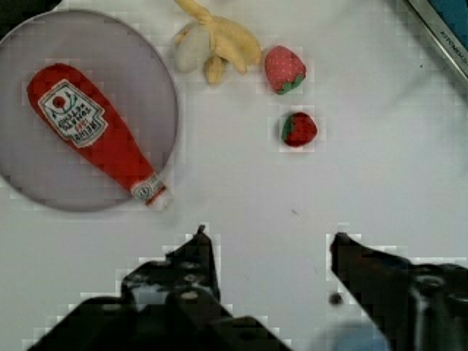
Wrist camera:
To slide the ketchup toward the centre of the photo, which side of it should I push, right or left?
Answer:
left
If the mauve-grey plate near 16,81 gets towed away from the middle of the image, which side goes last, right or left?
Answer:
right
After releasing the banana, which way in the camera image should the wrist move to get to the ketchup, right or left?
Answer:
left
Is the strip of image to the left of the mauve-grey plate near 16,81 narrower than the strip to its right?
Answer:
yes
